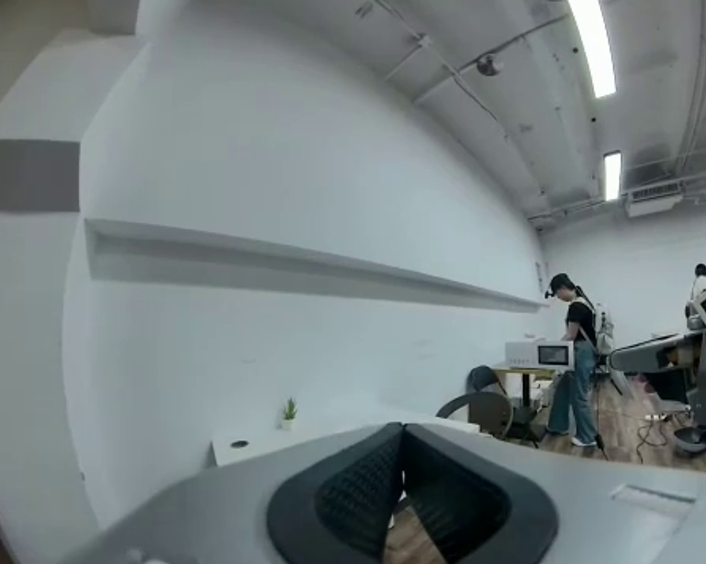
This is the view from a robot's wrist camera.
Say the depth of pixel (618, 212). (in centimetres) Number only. 286.2
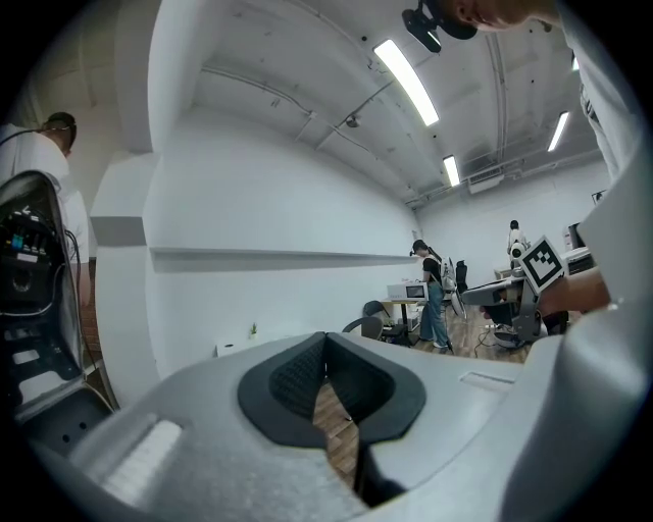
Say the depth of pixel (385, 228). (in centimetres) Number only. 281.5
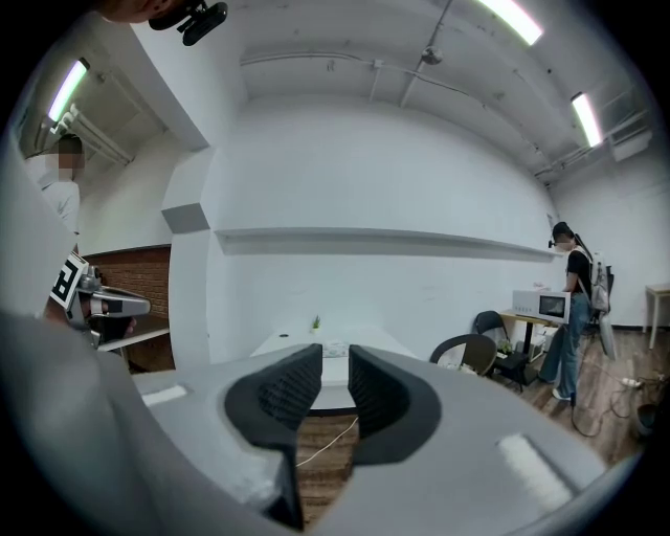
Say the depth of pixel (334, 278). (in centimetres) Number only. 116.8
